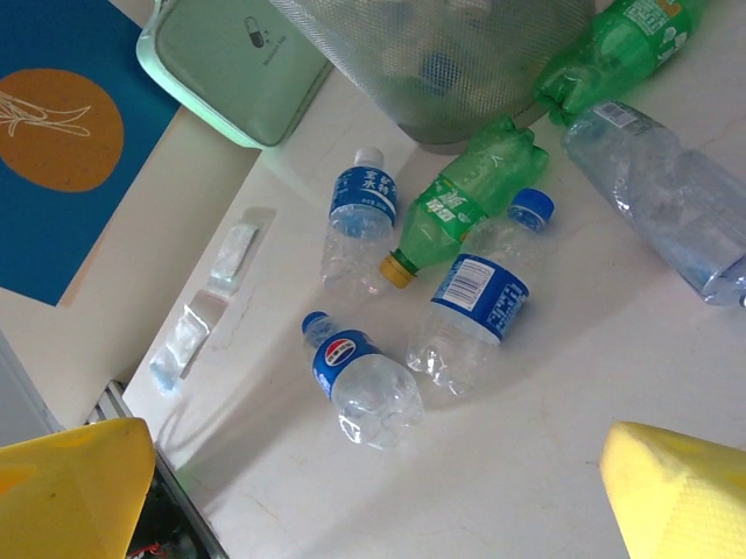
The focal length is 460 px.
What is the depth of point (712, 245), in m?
0.229
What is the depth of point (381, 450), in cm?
35.8
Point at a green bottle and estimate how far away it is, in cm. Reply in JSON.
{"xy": [501, 163], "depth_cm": 35.0}
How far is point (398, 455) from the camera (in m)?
0.347
